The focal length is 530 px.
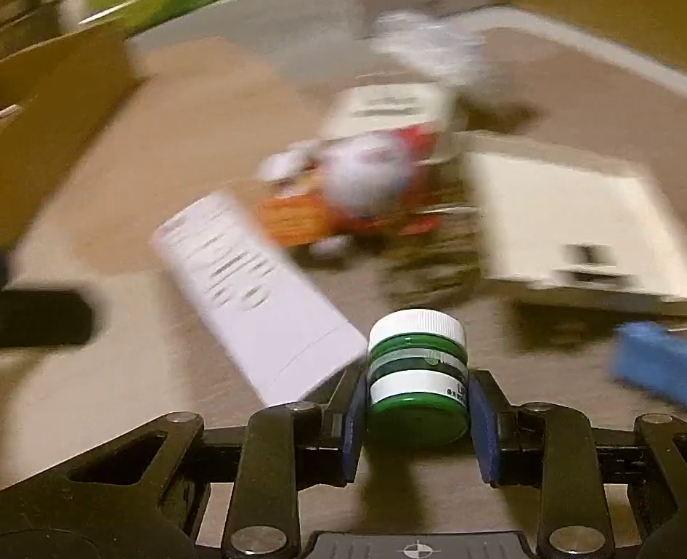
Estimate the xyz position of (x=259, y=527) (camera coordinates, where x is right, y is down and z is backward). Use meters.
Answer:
(-0.011, 0.031, -0.064)

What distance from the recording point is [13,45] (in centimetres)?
59.1

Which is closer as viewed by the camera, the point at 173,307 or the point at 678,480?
the point at 678,480

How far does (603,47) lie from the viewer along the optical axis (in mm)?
326

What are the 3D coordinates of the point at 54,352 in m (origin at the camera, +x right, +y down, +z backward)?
(-0.138, 0.035, -0.230)

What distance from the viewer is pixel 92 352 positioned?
0.736ft

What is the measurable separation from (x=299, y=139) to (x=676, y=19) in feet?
0.82

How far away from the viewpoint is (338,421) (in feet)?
0.34

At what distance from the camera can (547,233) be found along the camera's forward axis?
0.609ft

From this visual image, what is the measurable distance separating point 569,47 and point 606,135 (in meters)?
0.12

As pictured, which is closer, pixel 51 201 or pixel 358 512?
pixel 358 512

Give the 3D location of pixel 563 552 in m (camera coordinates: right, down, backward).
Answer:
(0.025, 0.033, -0.054)

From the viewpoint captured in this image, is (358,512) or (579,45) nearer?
(358,512)

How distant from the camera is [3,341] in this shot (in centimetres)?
12.8

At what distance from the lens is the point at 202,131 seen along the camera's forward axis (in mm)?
348

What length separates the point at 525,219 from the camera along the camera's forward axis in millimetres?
187

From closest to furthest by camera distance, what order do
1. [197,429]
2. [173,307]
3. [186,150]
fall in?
[197,429], [173,307], [186,150]

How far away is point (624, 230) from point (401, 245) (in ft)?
0.30

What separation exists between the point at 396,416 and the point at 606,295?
0.08 metres

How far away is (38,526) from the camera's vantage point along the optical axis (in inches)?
2.23

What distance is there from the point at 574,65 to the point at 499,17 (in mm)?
115

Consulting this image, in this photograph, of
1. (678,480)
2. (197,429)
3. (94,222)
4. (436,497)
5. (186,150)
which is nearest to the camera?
(678,480)

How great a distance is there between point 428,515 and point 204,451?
8.3 centimetres
